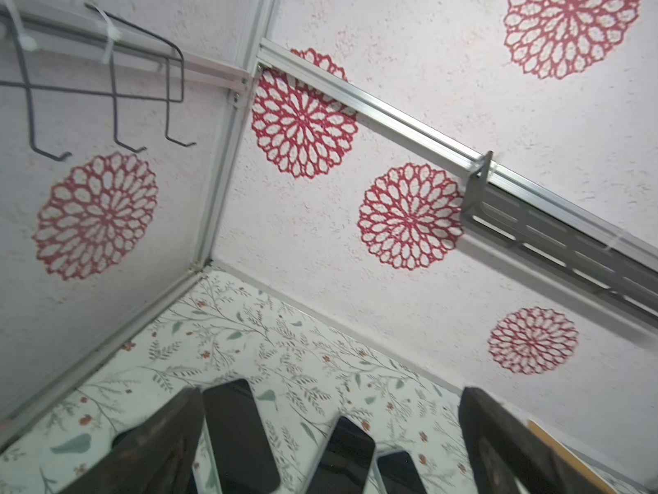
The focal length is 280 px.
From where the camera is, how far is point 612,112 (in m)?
0.425

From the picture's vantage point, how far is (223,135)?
0.536m

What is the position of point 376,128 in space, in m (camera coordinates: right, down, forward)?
(0.085, -0.203, 0.504)

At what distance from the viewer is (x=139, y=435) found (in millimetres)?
73

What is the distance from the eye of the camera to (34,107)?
24.4 centimetres

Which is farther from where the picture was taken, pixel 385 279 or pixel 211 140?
pixel 385 279

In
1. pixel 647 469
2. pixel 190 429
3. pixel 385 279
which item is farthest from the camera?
pixel 647 469

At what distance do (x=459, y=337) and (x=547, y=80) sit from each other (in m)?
0.492

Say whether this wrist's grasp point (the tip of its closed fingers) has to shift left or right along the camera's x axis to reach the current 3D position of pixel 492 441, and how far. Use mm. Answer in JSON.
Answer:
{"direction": "right", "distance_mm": 50}

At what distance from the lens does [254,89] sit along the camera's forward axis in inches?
20.36

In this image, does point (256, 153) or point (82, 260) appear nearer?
point (82, 260)

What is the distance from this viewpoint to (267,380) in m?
0.449

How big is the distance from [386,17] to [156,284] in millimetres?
607

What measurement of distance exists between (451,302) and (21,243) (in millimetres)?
684

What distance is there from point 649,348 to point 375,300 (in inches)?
22.16

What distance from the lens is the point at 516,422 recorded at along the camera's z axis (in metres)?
0.077

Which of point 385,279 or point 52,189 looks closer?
point 52,189

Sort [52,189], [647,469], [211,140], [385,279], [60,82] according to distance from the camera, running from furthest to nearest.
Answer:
[647,469] → [385,279] → [211,140] → [52,189] → [60,82]

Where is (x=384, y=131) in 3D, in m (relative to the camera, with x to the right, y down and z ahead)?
(0.100, -0.198, 0.503)

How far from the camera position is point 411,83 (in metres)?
0.463

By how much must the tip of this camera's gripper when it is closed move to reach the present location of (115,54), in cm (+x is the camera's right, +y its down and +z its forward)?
(-20.5, -22.4, 17.3)

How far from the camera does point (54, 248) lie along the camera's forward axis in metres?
0.323

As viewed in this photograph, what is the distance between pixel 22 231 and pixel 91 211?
2.84 inches

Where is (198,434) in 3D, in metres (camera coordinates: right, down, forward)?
(-0.046, 0.062, 0.099)

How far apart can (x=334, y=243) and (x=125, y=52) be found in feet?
1.413

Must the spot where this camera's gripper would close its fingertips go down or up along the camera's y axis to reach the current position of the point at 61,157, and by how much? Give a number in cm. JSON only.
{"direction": "up", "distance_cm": 13.6}

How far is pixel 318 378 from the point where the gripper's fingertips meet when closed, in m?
0.431
